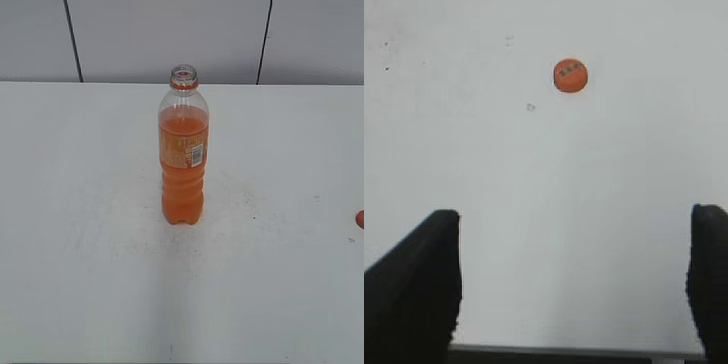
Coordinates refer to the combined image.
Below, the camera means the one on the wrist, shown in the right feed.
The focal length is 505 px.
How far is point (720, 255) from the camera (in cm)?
9.8
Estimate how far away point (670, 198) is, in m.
0.367
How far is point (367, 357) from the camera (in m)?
0.070
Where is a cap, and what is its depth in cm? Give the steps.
Location: (570, 74)
Edges: (553, 78), (587, 74)
Apparent size = √((587 - 553)² + (78 - 74)²) = 34 px
Actual size ≈ 2.8 cm
Depth = focal length × actual size / apparent size = 505 × 2.8 / 34 = 41.6 cm
